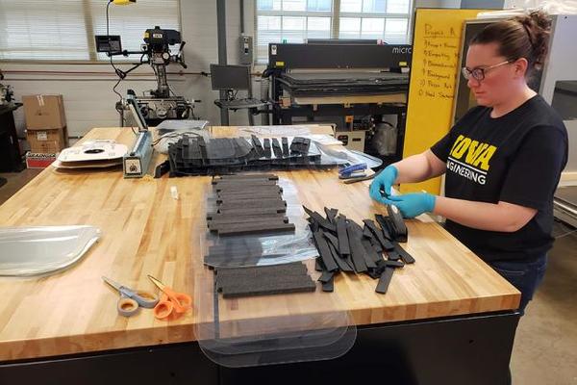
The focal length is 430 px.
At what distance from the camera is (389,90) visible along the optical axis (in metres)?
4.05

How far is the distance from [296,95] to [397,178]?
2.43 metres

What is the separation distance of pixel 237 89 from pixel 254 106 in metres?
0.37

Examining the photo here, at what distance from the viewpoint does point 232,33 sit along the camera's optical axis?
199 inches

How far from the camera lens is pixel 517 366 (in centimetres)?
194

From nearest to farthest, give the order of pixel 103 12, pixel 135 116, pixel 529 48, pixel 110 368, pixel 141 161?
1. pixel 110 368
2. pixel 529 48
3. pixel 141 161
4. pixel 135 116
5. pixel 103 12

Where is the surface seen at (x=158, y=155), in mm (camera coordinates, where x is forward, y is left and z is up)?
(1946, 585, 166)

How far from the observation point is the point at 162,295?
0.91 m

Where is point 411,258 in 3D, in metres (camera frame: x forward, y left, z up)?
(1.06, -0.30, -0.16)

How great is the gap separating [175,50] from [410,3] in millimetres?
2940

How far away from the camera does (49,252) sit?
1.07 m

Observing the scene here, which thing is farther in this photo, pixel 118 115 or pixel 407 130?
pixel 118 115

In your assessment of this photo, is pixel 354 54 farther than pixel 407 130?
Yes

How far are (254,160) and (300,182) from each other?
0.24 m

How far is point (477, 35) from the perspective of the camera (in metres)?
1.25

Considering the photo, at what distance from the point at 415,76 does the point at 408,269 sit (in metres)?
2.38

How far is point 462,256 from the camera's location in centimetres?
108

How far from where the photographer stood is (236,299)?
2.93 feet

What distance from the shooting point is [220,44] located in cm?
475

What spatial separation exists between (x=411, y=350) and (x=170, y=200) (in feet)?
2.89

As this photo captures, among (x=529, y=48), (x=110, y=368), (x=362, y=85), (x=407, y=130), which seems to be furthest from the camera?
(x=362, y=85)

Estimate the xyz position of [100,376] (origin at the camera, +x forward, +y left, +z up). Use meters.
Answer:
(0.85, 0.37, -0.36)

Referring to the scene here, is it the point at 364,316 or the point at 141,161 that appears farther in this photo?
the point at 141,161
